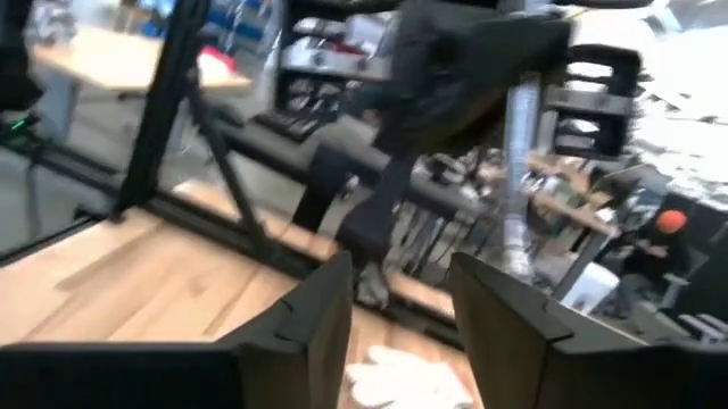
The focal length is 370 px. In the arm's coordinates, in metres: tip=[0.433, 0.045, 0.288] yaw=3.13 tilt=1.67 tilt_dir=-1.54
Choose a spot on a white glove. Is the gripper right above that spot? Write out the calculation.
White glove: pixel (400, 382)
Where the gripper would land: below the picture
Error right in the picture ≈ 0.154 m
Error up in the picture ≈ 0.308 m
Picture right, in the arm's axes = (cos(yaw), sin(yaw)) = (cos(3.13), sin(3.13)) = (-1.000, 0.012)
Picture up, in the arm's axes = (-sin(yaw), cos(yaw)) = (-0.012, -1.000)
Move = error right · picture right + error up · picture up = 0.154 · (-1.000, 0.012) + 0.308 · (-0.012, -1.000) = (-0.158, -0.306) m
Target = tip + move = (0.433, 0.045) + (-0.158, -0.306) = (0.275, -0.261) m
Length of the move = √((-0.158)² + (-0.306)²) = 0.344 m
Lined up (within 0.02 m)? 0.344 ≥ 0.02, so no
